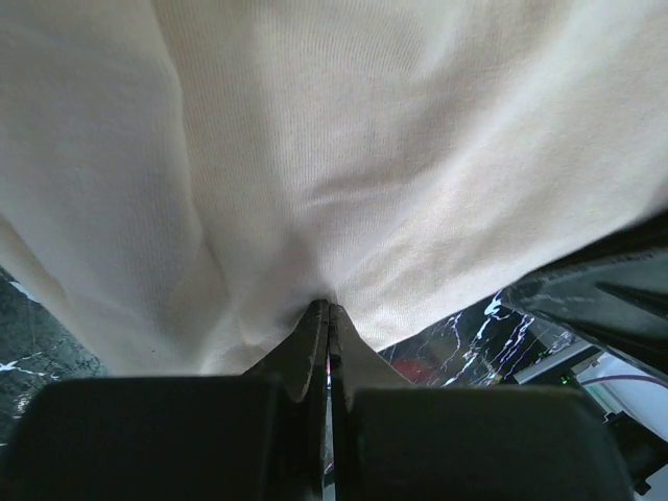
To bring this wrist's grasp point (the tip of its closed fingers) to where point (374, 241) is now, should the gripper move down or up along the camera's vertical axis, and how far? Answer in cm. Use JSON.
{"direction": "up", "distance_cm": 2.4}

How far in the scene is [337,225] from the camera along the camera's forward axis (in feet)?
0.405

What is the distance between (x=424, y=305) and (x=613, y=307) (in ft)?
0.239

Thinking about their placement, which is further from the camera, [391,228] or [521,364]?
[521,364]

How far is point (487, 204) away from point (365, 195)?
5.5cm

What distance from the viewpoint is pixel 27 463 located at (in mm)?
30

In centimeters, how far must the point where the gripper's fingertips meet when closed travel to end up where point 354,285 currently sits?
1.2

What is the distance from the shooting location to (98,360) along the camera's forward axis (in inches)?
4.89

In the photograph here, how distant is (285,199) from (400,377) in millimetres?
55

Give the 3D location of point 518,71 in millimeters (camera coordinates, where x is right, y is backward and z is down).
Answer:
(50, -110, -50)

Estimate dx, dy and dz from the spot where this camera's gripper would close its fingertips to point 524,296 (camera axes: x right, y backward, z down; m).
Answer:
(0.082, -0.023, -0.001)

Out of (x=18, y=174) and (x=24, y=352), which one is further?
(x=24, y=352)

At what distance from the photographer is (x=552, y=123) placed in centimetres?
13.3

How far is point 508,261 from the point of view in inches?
6.75

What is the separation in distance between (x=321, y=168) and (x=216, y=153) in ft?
0.091

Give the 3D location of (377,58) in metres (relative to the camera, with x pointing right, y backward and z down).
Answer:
(0.010, -0.093, -0.045)

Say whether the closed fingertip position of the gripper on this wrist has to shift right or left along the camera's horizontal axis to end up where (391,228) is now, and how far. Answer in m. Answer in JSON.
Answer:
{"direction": "right", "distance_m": 0.021}

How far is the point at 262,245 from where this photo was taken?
11.7cm

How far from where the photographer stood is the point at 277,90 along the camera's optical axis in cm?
8.9

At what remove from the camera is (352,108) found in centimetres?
10.0

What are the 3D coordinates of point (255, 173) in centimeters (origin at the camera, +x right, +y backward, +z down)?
(-2.0, -10.1, -2.0)

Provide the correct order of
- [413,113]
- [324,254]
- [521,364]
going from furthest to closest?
1. [521,364]
2. [324,254]
3. [413,113]

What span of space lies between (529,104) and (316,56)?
0.242 feet

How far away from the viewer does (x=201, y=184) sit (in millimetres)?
97

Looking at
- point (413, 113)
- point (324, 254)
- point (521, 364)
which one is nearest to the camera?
point (413, 113)

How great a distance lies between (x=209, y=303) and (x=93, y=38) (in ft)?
0.251

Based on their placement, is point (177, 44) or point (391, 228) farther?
point (391, 228)
